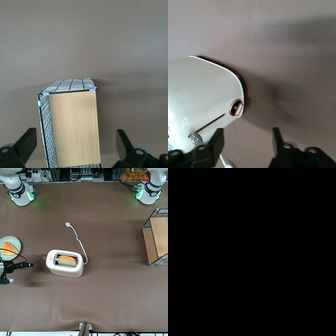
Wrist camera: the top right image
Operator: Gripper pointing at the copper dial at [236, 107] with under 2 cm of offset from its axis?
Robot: no
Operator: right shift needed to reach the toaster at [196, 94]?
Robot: no
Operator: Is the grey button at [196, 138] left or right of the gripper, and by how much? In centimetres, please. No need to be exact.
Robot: Probably 8 cm to the left.
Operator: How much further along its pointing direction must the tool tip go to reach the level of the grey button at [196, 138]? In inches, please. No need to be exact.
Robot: Close to 2 in.
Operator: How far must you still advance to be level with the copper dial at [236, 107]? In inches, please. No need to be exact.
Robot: 5 in more.
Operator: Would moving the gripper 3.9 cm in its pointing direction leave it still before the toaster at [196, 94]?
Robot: yes
